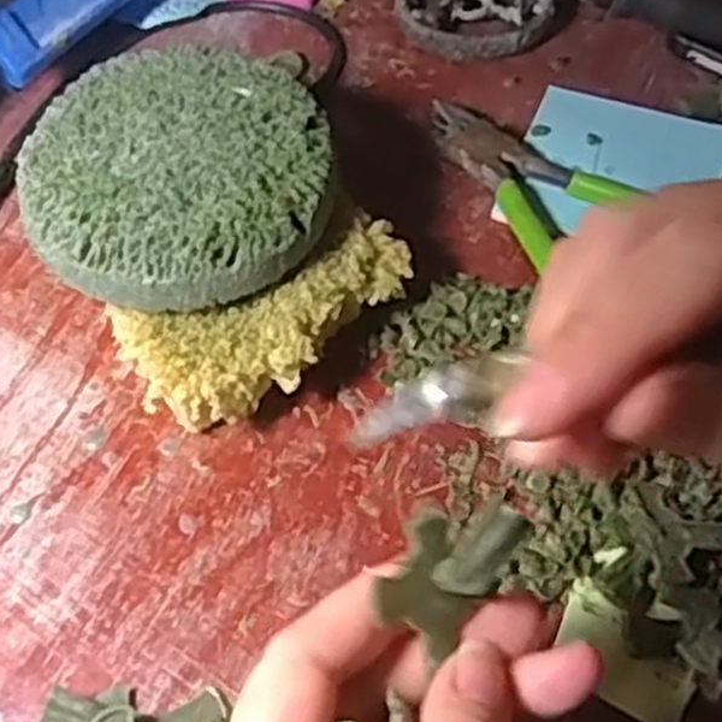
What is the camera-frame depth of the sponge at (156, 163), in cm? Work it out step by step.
Edges: (16, 177), (335, 177)
Real span across the line of sight ≈ 10.7 cm
Span in pixels = 335 - 16 = 319 px
Focal length ≈ 950 px
Depth = focal length × real span / span in pixels = 950 × 10.7 / 319 = 31.9 cm
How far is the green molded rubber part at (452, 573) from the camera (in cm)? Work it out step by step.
Edges: (529, 520), (431, 667)
Real span across the line of sight ≈ 4.0 cm
Span in pixels = √((529 - 431)² + (667 - 520)²) = 177 px
Depth = focal length × real span / span in pixels = 950 × 4.0 / 177 = 21.5 cm
